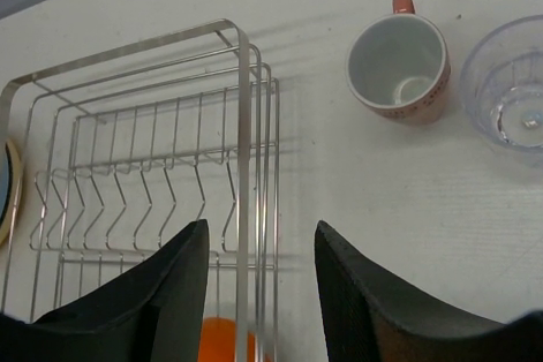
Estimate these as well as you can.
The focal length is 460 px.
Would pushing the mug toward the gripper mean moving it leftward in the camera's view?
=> Yes.
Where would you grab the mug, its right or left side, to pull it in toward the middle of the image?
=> Left.
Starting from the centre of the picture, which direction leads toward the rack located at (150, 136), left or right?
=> Left.
